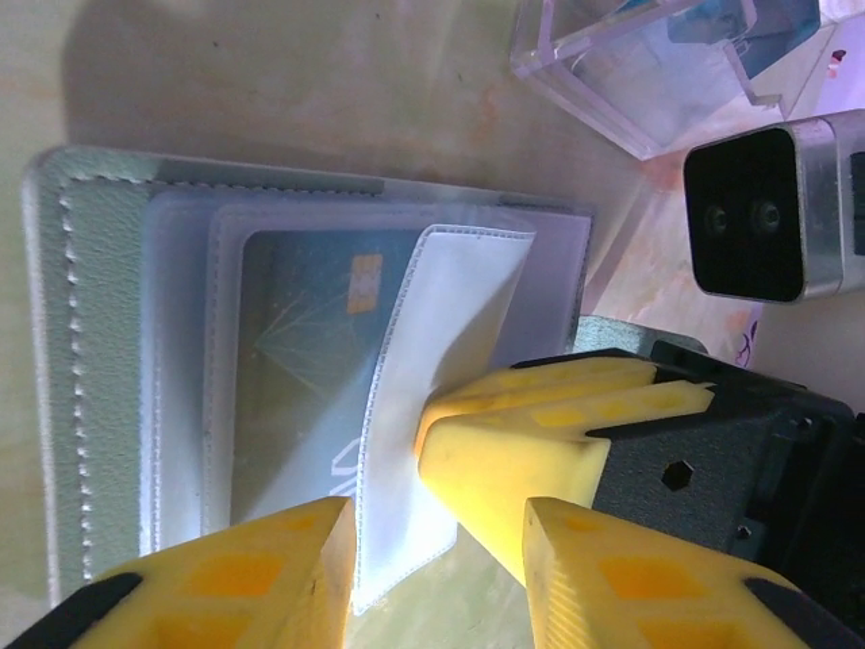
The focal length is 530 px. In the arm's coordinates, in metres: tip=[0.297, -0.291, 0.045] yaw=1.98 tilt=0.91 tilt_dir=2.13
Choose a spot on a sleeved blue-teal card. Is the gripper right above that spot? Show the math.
Sleeved blue-teal card: pixel (303, 364)
Going straight down, the gripper lands at: (343, 437)
Error right in the picture: about -0.009 m
Error up in the picture: about 0.020 m
Picture right, in the arm's axes = (cos(yaw), sin(yaw)) = (cos(1.98), sin(1.98)) = (-0.398, 0.917)
Picture up, in the arm's axes = (-sin(yaw), cos(yaw)) = (-0.917, -0.398)
Move = error right * picture right + error up * picture up = -0.009 * (-0.398, 0.917) + 0.020 * (-0.917, -0.398) = (-0.015, -0.016) m
Goal = tip + move = (0.297, -0.291) + (-0.015, -0.016) = (0.282, -0.307) m
Length of the move = sqrt((-0.015)^2 + (-0.016)^2) = 0.022 m
Lined up (within 0.02 m)? 0.022 >= 0.02, so no
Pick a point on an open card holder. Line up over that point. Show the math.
Open card holder: pixel (93, 352)
Going straight down, the gripper lands at: (343, 437)
Error right in the picture: about -0.038 m
Error up in the picture: about 0.032 m
Picture right, in the arm's axes = (cos(yaw), sin(yaw)) = (cos(1.98), sin(1.98)) = (-0.398, 0.917)
Picture up, in the arm's axes = (-sin(yaw), cos(yaw)) = (-0.917, -0.398)
Move = error right * picture right + error up * picture up = -0.038 * (-0.398, 0.917) + 0.032 * (-0.917, -0.398) = (-0.014, -0.048) m
Goal = tip + move = (0.297, -0.291) + (-0.014, -0.048) = (0.283, -0.339) m
Length of the move = sqrt((-0.014)^2 + (-0.048)^2) = 0.050 m
Lined up before the move (within 0.02 m)? 0.050 >= 0.02, so no
